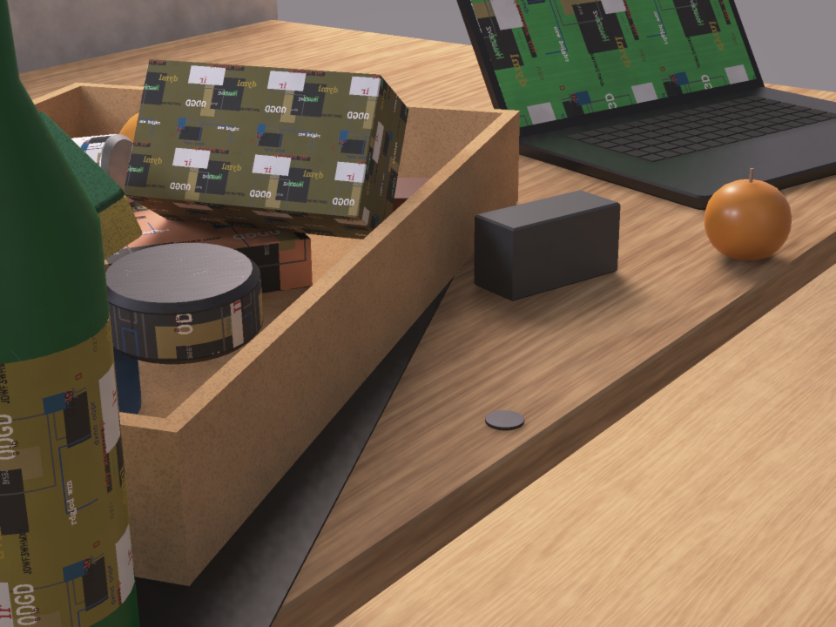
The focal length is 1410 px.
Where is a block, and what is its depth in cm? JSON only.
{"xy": [546, 244], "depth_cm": 94.3}
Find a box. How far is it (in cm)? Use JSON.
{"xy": [267, 147], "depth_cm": 90.0}
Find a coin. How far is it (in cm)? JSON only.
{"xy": [504, 420], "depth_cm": 76.8}
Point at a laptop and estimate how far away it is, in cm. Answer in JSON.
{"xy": [647, 95], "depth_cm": 139.5}
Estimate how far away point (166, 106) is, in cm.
92.5
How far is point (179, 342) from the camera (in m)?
0.71
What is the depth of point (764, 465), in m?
2.69
